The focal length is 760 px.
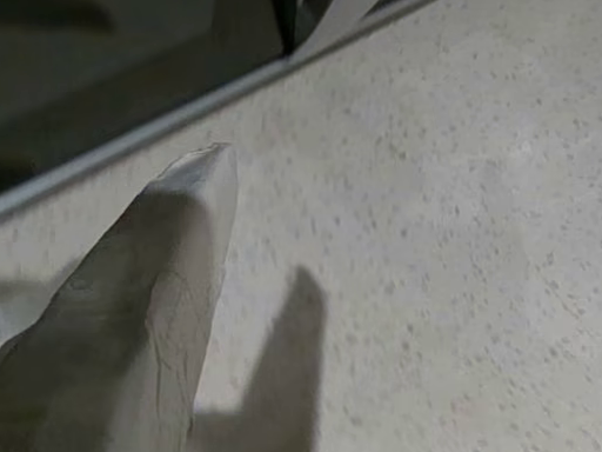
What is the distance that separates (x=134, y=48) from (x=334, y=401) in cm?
14.3

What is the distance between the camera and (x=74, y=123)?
0.846 feet

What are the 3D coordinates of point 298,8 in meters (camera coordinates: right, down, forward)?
(-0.001, -0.075, 0.261)

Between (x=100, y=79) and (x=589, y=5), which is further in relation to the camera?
(x=589, y=5)

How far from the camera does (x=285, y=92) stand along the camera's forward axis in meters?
0.340

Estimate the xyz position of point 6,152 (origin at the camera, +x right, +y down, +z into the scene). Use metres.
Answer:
(-0.091, -0.023, 0.249)

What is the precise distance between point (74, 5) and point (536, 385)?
0.219 m

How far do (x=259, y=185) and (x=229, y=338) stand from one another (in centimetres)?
6.6

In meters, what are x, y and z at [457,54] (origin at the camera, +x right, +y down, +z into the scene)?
(0.078, -0.085, 0.366)

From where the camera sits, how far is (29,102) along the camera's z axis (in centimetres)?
23.3

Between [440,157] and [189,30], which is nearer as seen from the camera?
[189,30]

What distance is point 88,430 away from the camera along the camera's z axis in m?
0.076

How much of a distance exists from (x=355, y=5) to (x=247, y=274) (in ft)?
0.363

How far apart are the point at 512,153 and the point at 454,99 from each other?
0.124 feet

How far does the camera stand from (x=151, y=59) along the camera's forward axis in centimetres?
25.2

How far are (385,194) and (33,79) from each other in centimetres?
15.4

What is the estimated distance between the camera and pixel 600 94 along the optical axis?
37.0 cm

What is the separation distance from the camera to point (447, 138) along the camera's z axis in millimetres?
344

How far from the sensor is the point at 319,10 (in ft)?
0.836

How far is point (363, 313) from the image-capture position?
301 millimetres
